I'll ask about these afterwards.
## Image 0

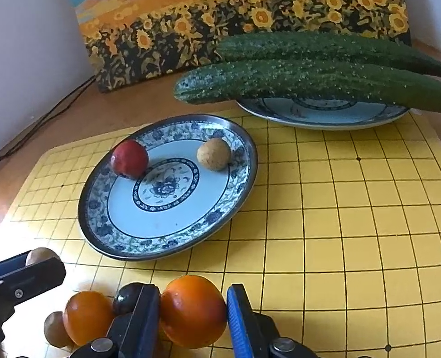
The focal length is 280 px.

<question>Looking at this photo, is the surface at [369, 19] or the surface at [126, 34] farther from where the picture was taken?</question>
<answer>The surface at [126, 34]</answer>
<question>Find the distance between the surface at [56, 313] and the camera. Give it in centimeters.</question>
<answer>Approx. 13.8 cm</answer>
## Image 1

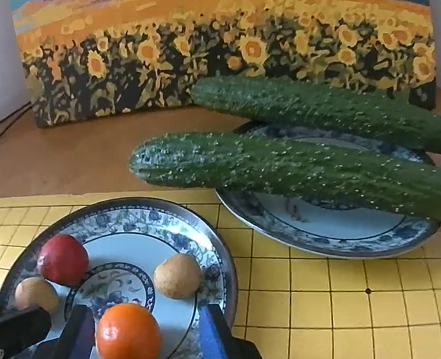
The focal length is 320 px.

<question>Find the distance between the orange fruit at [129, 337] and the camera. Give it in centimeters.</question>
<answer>Approx. 12.4 cm</answer>
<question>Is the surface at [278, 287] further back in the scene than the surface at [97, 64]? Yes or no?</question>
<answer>No</answer>
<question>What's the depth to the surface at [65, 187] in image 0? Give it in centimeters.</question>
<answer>Approx. 26.1 cm</answer>
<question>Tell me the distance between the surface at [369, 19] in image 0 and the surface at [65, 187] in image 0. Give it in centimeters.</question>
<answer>Approx. 43.9 cm</answer>
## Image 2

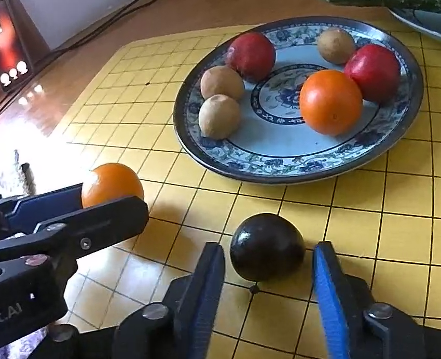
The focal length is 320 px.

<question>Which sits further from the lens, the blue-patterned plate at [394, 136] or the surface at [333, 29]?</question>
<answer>The surface at [333, 29]</answer>
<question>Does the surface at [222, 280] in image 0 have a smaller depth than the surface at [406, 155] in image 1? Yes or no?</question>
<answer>Yes</answer>
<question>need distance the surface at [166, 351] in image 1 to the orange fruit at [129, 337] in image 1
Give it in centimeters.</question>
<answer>Approx. 2.9 cm</answer>
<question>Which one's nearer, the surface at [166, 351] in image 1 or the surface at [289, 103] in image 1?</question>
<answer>The surface at [166, 351] in image 1</answer>
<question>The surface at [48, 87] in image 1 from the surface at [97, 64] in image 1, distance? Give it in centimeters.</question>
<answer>Approx. 7.3 cm</answer>
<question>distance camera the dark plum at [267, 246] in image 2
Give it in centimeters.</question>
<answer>Approx. 11.2 cm</answer>
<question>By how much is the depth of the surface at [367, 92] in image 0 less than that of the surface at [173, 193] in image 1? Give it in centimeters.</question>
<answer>5.7 cm</answer>
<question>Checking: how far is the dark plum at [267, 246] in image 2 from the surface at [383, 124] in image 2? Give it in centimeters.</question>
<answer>Approx. 8.8 cm</answer>
